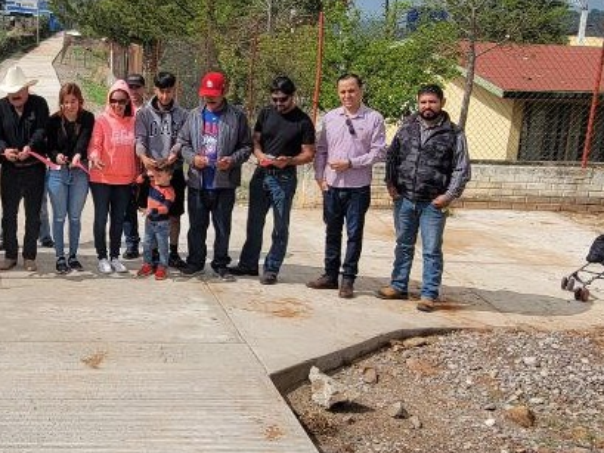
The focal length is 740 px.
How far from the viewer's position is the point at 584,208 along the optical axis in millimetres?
11911

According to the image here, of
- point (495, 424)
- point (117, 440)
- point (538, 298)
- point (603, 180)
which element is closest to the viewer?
point (117, 440)

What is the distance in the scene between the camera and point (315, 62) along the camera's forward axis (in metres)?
12.4

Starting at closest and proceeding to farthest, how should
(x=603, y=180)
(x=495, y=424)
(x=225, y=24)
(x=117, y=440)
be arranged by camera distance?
(x=117, y=440), (x=495, y=424), (x=603, y=180), (x=225, y=24)

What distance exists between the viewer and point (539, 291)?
7396 mm

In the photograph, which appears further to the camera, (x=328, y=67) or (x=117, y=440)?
(x=328, y=67)

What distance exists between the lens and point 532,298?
23.4ft

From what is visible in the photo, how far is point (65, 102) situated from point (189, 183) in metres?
1.21

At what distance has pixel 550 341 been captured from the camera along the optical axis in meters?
5.62

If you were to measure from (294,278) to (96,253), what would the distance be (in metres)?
1.78

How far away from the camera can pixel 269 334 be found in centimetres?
507

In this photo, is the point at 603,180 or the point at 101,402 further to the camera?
the point at 603,180

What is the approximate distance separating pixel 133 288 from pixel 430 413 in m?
2.39

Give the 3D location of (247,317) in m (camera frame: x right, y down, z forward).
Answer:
(-0.41, 0.64, 5.36)

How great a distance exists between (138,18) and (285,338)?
1725 cm

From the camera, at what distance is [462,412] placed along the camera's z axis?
458 centimetres

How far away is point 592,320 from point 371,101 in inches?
271

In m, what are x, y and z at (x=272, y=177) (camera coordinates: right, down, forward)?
(-0.26, -0.40, 6.06)

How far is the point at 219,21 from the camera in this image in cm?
1454

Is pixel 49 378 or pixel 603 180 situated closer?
pixel 49 378

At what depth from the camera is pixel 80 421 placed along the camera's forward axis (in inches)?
141

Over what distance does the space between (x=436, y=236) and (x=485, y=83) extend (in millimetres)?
13262

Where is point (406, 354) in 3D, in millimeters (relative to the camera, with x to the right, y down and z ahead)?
(656, 855, 5369)
